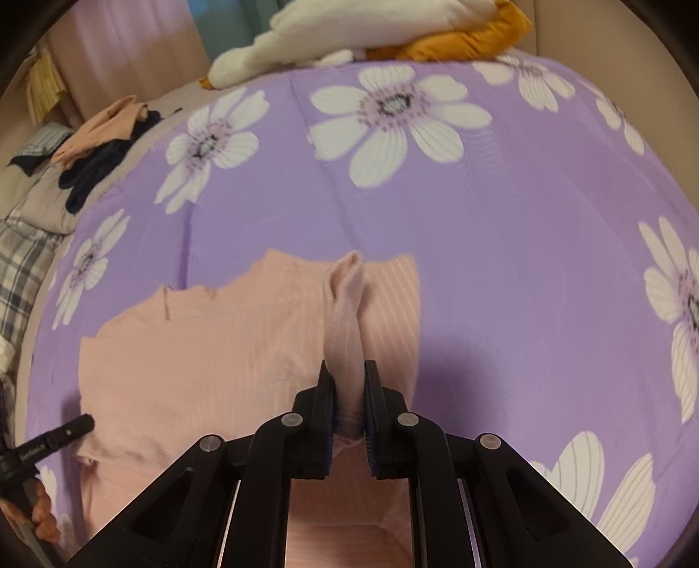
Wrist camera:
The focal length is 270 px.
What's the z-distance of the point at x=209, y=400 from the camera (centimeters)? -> approx. 15.7cm
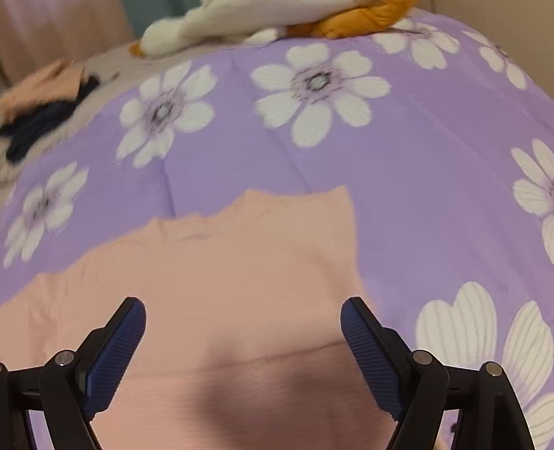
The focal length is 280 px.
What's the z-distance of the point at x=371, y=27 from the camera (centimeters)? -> approx. 47.1cm
